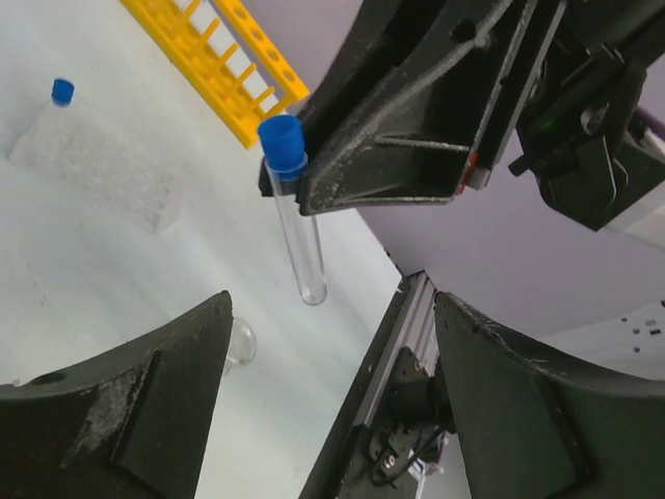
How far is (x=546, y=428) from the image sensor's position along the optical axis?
71 millimetres

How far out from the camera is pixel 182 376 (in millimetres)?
104

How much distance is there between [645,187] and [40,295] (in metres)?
0.422

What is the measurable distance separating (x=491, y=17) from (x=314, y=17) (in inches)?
24.01

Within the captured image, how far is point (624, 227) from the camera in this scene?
26.7 cm

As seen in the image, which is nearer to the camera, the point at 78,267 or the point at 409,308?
the point at 78,267

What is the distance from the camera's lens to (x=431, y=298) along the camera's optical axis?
0.784m

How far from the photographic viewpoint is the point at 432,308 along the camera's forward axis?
77.3cm

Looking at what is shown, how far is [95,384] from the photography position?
0.225 ft

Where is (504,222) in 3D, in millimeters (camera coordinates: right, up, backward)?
(295, 52, -708)

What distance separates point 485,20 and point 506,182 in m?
0.588

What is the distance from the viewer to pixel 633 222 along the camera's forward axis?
0.265 m

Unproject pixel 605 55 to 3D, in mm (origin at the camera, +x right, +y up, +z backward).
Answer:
(141, 103, -210)

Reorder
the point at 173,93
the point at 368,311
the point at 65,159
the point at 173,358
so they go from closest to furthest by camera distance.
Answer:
the point at 173,358, the point at 65,159, the point at 173,93, the point at 368,311

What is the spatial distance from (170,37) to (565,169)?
49.6 cm

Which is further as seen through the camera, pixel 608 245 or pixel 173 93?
pixel 608 245

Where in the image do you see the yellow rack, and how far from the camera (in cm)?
(223, 62), 54.7 cm

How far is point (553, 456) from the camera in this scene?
0.069 m
